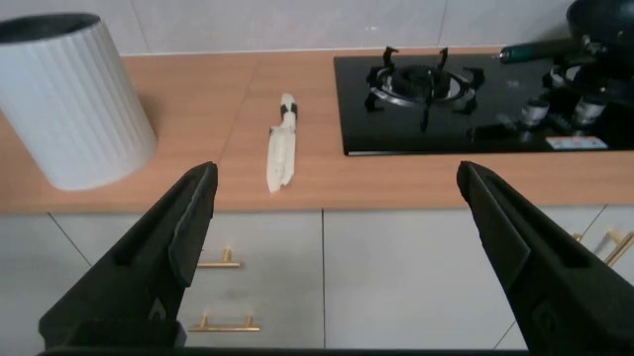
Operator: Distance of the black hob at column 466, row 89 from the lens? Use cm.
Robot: Roughly 64 centimeters from the viewpoint.
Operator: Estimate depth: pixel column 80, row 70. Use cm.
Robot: Estimated at 37 centimeters.
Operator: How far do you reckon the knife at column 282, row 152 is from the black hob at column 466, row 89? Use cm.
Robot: Best guess: 41 centimeters.
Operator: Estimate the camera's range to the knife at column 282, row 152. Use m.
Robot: Estimated at 0.48 meters.
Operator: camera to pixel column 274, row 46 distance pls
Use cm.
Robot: 88 centimeters, roughly.
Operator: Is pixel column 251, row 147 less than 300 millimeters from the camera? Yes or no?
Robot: No
